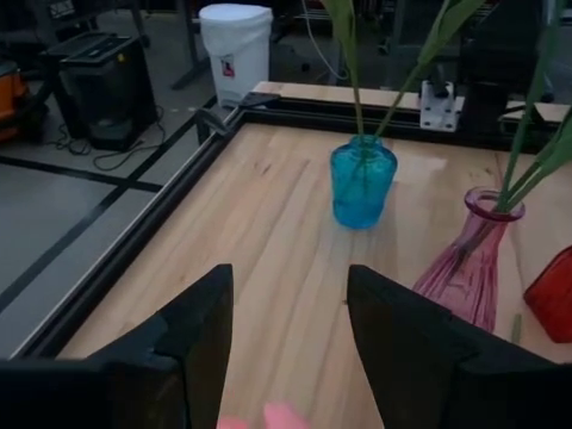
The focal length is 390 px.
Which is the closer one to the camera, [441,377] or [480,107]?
[441,377]

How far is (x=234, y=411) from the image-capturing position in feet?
0.96

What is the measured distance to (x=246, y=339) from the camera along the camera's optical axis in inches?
13.38

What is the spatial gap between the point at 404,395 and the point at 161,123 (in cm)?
266.6

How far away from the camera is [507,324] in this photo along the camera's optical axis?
1.151 ft

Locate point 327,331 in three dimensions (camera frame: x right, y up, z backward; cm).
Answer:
(3.6, -10.4, -34.5)

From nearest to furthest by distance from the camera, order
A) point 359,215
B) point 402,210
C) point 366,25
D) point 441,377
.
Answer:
point 441,377 → point 359,215 → point 402,210 → point 366,25

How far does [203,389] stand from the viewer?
70 millimetres

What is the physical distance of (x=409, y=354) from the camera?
75 millimetres

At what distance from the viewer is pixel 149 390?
0.143ft

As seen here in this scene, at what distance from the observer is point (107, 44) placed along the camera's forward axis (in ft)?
7.04

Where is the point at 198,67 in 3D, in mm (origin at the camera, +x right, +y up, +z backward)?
(-734, 1226, -3178)

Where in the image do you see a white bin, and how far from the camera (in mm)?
[234,53], 2341 mm

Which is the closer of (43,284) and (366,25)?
(43,284)

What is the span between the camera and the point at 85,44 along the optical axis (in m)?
2.16

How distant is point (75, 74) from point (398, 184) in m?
2.09

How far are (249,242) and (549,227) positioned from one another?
337mm

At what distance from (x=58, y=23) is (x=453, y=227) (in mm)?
3607
